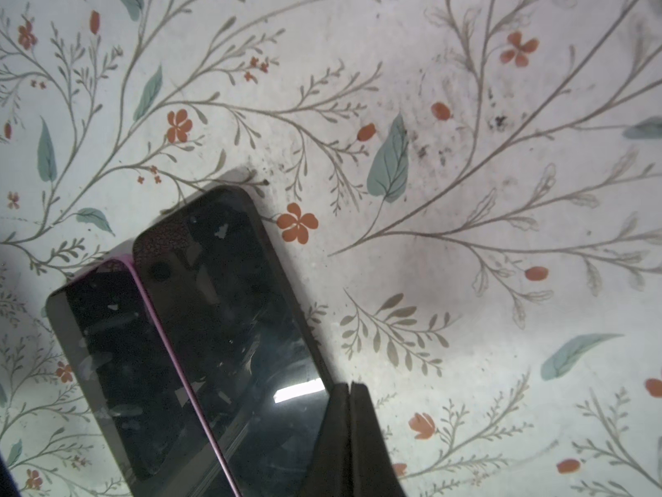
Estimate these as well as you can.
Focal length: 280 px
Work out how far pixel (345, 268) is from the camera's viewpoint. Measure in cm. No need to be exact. ~13 cm
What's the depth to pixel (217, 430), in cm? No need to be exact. ~15 cm
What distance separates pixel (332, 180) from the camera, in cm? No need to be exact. ~12 cm
